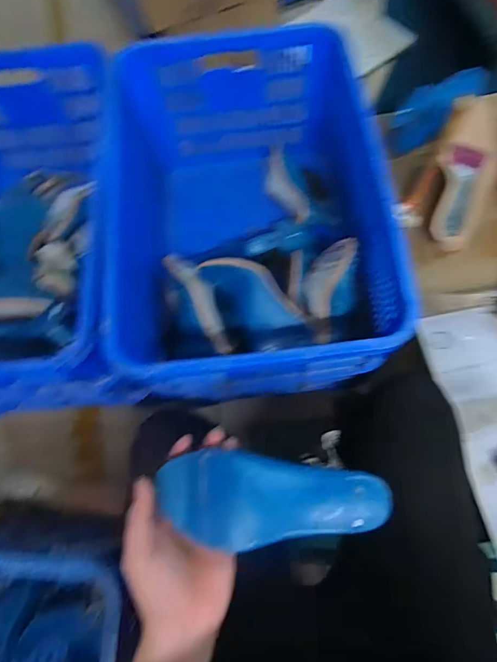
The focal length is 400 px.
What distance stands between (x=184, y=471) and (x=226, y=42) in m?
0.748

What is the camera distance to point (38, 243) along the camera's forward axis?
853mm

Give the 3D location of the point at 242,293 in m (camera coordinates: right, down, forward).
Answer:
(-0.008, -0.067, 0.715)

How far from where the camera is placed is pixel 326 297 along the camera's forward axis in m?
0.707

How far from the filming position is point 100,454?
4.883 feet

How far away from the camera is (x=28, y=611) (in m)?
0.863

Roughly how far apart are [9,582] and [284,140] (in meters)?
1.139

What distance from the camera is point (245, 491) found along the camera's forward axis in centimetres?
39.2

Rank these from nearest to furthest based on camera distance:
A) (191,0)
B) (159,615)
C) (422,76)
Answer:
(159,615)
(422,76)
(191,0)

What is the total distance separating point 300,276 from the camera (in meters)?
0.761

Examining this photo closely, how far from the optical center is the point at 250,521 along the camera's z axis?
38.8 centimetres

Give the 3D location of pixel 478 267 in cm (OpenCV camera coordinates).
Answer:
(42.9, -11.7, 72.1)

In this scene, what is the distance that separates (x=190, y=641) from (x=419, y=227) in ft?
2.136

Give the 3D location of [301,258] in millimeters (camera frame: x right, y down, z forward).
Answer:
(104, -139, 767)

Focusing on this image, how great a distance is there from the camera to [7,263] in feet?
2.999

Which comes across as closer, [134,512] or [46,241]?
[134,512]

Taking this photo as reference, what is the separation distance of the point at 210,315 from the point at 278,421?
65.9 cm

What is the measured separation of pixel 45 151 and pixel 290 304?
726 mm

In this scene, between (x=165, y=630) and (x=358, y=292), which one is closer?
(x=165, y=630)

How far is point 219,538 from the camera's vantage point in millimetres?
380

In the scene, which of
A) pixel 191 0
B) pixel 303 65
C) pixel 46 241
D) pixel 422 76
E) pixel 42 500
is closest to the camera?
pixel 303 65

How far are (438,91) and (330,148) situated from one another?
9.28 inches

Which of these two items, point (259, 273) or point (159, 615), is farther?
point (259, 273)
